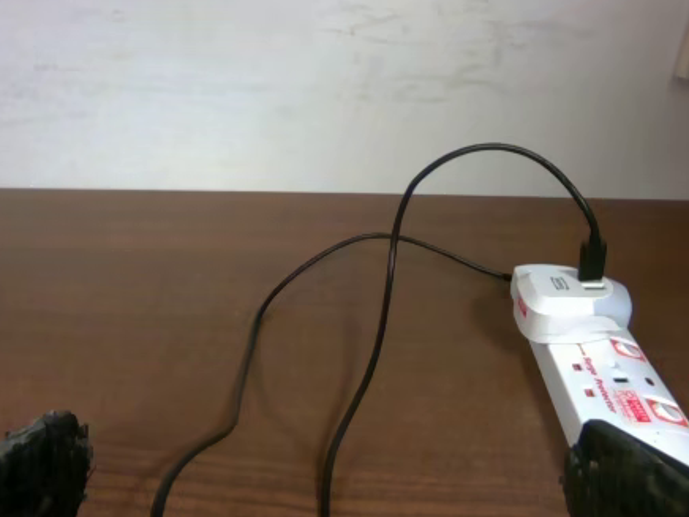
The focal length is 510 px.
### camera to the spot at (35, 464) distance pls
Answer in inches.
3.1 in.

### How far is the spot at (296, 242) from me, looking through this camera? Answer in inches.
20.2 in.

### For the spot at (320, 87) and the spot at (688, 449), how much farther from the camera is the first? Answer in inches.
11.3 in.

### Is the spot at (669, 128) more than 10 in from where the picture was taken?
Yes.

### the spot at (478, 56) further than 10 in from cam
Yes.

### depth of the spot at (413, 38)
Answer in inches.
21.0 in.

